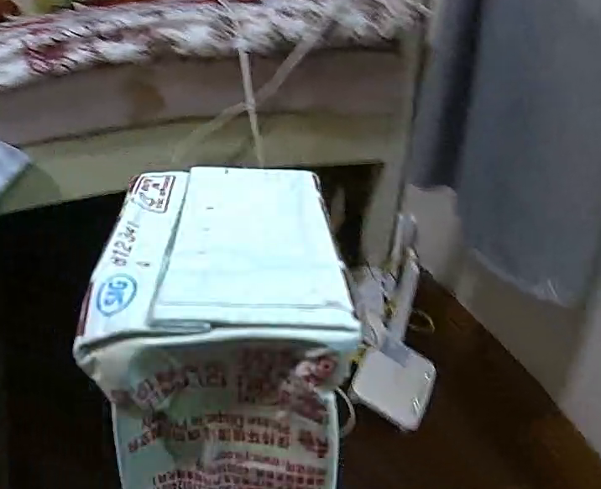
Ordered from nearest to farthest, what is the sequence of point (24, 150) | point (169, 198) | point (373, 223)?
point (169, 198)
point (24, 150)
point (373, 223)

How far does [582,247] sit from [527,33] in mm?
210

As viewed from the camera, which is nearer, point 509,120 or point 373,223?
point 509,120

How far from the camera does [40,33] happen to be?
621mm

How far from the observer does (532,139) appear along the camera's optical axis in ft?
1.49

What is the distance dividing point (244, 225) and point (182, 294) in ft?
0.06

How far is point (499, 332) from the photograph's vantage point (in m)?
0.80

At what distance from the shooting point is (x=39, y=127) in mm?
638

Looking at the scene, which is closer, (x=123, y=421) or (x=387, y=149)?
(x=123, y=421)

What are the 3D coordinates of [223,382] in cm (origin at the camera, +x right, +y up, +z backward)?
(-0.9, -1.6, -5.9)

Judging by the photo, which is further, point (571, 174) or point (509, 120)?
point (509, 120)

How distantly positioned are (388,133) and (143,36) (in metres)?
0.46

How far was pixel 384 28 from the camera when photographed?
0.77m

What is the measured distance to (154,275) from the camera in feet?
0.21

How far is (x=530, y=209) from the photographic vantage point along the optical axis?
0.47 m

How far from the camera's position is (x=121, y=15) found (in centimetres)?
67.9

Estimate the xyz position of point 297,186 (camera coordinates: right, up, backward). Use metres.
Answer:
(0.000, 0.010, -0.090)

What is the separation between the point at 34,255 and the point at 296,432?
3.728ft

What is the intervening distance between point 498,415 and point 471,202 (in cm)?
38.7

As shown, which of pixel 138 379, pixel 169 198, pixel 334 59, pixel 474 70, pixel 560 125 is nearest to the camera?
pixel 138 379

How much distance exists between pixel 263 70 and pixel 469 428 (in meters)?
0.61

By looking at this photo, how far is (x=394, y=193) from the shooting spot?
986mm

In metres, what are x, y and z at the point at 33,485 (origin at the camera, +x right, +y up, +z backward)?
(-0.350, -0.310, -0.561)
